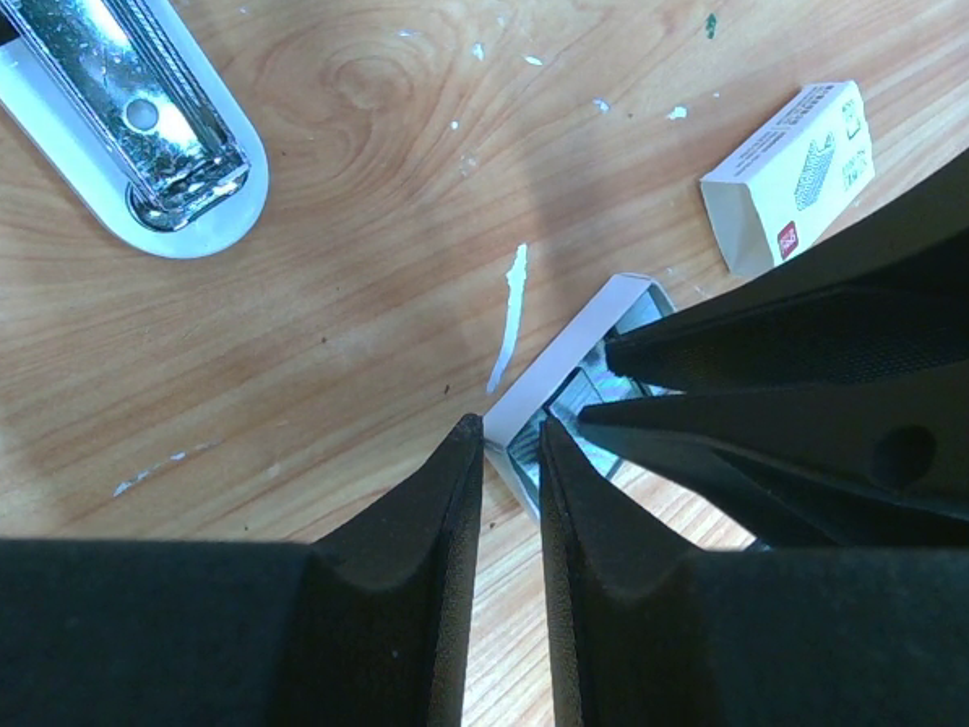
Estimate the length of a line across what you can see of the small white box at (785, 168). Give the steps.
Real span ≈ 3.3 cm
Edge pixels: (755, 134), (831, 220)
Apparent span = √((831 - 755)² + (220 - 134)²) = 115 px
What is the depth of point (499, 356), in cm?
15.8
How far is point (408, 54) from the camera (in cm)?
13.5
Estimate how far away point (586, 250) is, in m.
0.168
